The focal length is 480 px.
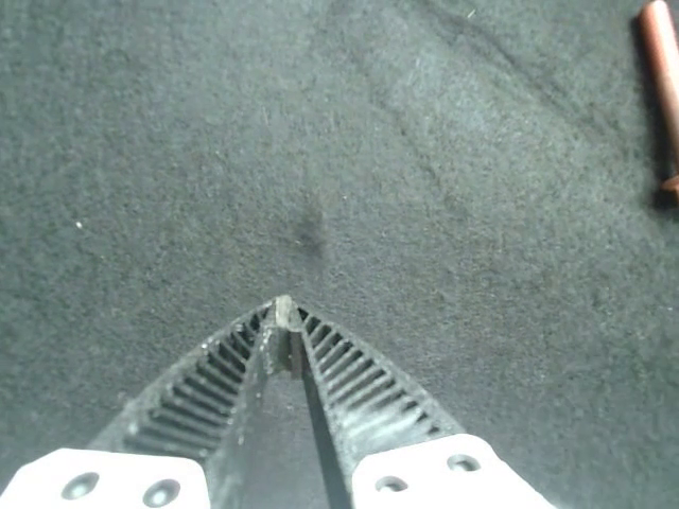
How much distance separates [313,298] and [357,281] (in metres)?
0.01

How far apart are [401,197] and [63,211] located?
0.336ft

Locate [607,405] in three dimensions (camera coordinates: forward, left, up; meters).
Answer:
(0.160, -0.092, -0.052)

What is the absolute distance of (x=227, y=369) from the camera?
0.321ft

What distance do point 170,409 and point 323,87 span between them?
11.2cm

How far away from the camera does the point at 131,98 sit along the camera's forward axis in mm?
147

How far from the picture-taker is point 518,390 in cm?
15.6

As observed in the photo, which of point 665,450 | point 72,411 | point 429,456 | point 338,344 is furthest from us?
point 665,450

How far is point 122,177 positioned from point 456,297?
110mm

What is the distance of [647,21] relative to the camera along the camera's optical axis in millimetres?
180

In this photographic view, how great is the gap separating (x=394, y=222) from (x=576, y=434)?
9.1 cm

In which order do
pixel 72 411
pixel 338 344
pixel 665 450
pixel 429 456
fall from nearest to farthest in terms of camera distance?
1. pixel 429 456
2. pixel 338 344
3. pixel 72 411
4. pixel 665 450

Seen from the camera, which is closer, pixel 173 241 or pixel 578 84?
pixel 173 241

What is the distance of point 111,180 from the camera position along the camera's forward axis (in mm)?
144

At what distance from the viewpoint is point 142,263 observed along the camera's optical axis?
0.467 ft

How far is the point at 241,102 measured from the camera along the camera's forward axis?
15.3 centimetres

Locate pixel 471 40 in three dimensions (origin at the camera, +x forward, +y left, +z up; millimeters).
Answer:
(168, -49, 72)

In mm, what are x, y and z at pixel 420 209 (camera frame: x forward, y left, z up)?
(158, -30, 13)

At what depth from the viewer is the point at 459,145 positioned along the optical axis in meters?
0.16

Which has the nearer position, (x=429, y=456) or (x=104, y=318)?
(x=429, y=456)

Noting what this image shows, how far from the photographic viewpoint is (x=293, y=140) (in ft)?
0.51

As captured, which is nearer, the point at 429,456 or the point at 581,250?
the point at 429,456

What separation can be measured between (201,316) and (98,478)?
0.07 meters
